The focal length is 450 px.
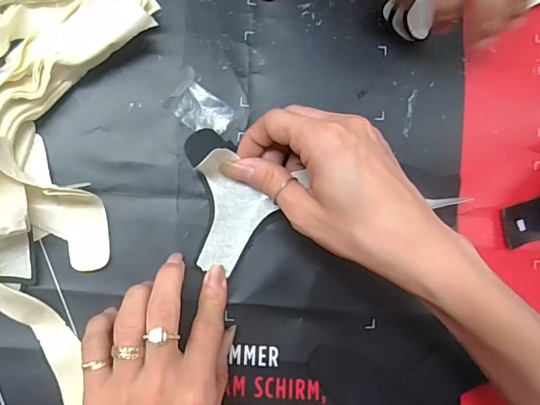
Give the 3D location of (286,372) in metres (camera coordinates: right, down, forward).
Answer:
(0.009, 0.109, 0.296)

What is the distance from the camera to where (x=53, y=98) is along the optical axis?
25.8cm

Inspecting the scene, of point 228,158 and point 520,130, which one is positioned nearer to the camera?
point 228,158

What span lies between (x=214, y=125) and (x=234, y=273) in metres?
0.099

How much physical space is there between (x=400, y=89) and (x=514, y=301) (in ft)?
0.499

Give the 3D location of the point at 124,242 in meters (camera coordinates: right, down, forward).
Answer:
(-0.094, 0.026, 0.279)

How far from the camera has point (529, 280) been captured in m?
0.344

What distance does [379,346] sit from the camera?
0.313 m

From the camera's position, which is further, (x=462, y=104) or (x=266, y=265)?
(x=462, y=104)

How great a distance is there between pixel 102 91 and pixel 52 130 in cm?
4.0

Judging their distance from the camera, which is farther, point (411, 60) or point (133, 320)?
point (411, 60)

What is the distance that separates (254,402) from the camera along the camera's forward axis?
290 mm

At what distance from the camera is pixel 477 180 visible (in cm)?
33.9

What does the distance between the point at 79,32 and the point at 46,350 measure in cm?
19.2

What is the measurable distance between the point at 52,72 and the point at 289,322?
21.5 cm

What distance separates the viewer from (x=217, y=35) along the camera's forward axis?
296mm

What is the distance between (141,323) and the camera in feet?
0.770

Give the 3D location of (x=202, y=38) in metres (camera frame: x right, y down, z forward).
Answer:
(-0.046, -0.110, 0.292)

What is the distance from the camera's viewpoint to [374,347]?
313 mm

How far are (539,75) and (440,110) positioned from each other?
8.6 centimetres

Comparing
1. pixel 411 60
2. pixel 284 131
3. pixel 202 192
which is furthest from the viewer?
pixel 411 60

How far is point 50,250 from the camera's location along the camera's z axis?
0.267 meters

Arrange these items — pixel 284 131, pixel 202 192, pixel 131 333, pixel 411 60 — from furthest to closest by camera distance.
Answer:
pixel 411 60 > pixel 202 192 > pixel 284 131 > pixel 131 333
